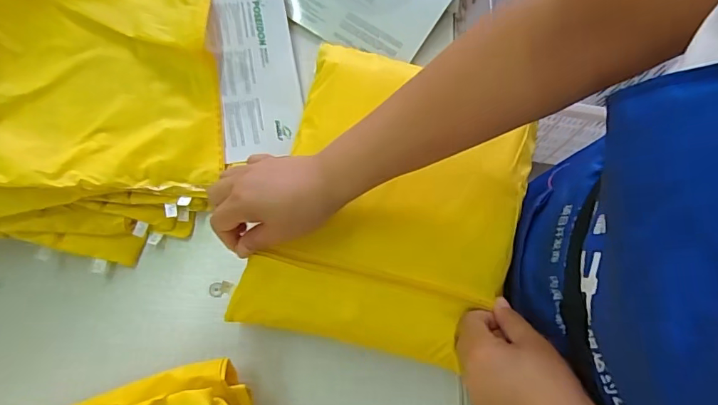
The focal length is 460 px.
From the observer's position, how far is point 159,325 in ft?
1.463

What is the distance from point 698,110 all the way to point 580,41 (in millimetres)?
122

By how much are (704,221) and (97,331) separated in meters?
0.484

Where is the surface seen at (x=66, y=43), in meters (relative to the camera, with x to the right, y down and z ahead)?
(-0.297, -0.161, 0.465)

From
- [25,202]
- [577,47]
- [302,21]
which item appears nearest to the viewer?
[577,47]

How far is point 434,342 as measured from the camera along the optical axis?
1.255 feet

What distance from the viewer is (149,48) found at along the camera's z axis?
483 mm

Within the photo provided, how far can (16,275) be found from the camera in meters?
0.457

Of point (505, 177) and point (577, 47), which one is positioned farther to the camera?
point (505, 177)

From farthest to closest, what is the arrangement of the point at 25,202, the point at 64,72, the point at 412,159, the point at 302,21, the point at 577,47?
the point at 302,21
the point at 64,72
the point at 25,202
the point at 412,159
the point at 577,47

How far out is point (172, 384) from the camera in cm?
37.7

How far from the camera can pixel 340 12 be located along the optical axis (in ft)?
1.785

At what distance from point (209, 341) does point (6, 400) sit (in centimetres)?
18.8

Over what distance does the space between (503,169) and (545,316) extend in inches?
5.43

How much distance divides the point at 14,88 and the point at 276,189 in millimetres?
294

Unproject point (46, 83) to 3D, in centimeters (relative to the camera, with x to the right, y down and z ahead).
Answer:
(-30.9, -11.7, 45.3)

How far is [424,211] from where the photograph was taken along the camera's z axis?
404 mm

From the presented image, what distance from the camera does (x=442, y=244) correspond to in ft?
1.299

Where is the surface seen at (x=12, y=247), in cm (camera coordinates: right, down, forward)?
(-34.9, 4.5, 46.0)

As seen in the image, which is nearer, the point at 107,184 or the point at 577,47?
the point at 577,47

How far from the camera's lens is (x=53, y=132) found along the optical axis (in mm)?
439

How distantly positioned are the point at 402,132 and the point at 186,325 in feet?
0.935

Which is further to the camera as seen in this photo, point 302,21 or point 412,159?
point 302,21
